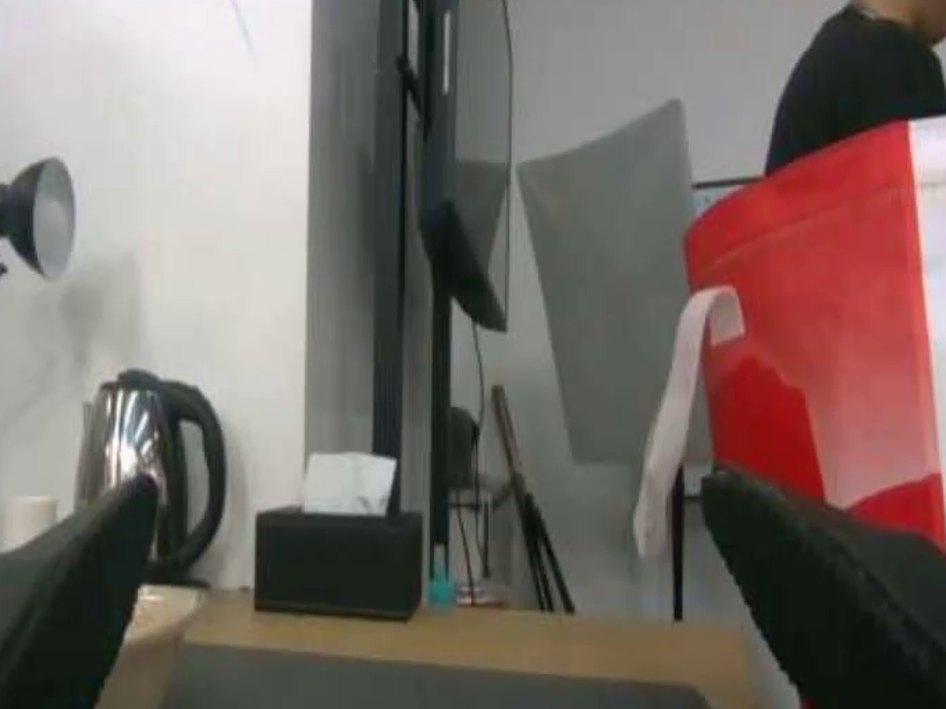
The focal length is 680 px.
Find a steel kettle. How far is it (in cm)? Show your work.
Location: (137, 413)
Edges: (77, 468), (226, 485)
Apparent size = sqrt((226 - 77)^2 + (485 - 468)^2) = 150 px
Actual size: about 19.6 cm
Distance = focal length * actual size / apparent size = 680 * 19.6 / 150 = 88.9 cm
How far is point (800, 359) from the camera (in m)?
0.333
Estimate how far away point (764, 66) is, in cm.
286.9
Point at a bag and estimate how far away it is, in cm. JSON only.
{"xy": [866, 302], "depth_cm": 31.1}
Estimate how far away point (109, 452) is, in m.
0.883
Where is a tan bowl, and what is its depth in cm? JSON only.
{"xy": [142, 670], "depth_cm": 41.0}
